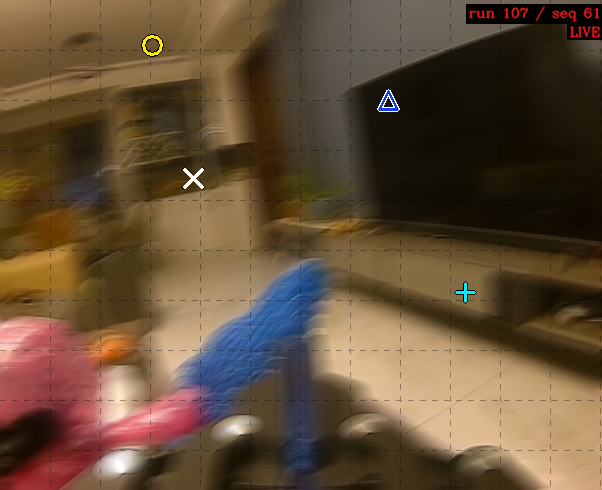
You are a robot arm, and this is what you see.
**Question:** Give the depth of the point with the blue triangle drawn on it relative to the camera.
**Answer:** 6.3 ft

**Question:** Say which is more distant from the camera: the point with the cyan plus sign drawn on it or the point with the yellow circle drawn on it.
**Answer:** the point with the yellow circle drawn on it

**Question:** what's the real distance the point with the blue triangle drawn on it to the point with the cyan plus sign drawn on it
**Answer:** 3.6 ft

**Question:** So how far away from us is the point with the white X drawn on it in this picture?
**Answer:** 16.5 ft

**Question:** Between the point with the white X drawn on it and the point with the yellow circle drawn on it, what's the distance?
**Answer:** 6.2 ft

